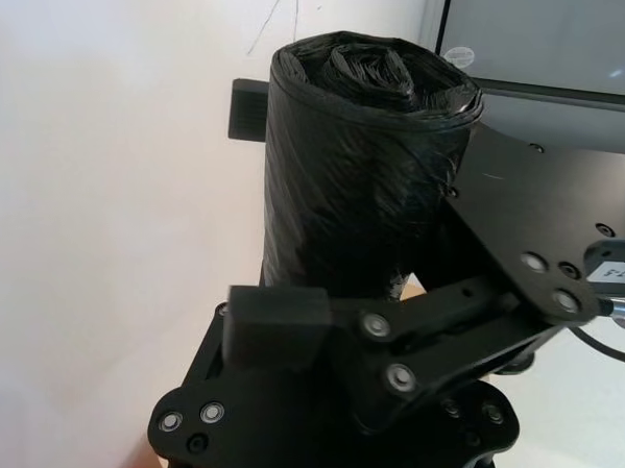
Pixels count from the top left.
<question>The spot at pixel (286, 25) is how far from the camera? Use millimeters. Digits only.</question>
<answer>341</answer>
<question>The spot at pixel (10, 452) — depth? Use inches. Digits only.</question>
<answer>8.1</answer>
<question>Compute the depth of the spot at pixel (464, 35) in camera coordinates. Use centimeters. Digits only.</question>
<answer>110.5</answer>
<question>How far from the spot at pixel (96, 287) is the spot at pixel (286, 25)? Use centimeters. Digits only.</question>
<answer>25.4</answer>
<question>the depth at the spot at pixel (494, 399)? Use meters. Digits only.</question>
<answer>0.115</answer>
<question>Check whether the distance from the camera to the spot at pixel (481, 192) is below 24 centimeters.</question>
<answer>Yes</answer>
